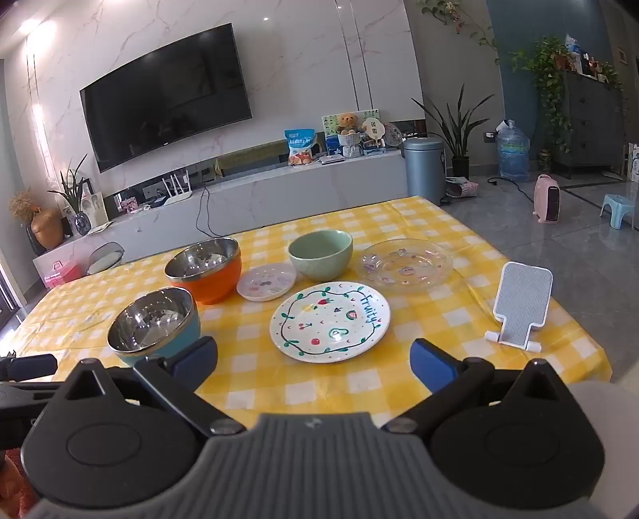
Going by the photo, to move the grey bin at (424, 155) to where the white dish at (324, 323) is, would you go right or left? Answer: left
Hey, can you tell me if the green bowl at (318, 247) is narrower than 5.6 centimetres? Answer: No.
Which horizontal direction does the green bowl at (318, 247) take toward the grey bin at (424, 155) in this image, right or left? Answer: right
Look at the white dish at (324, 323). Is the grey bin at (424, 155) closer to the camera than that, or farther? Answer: farther
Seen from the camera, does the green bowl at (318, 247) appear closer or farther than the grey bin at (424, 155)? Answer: closer
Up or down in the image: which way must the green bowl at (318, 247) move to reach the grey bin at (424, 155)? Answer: up
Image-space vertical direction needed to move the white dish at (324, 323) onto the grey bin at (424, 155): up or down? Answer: up
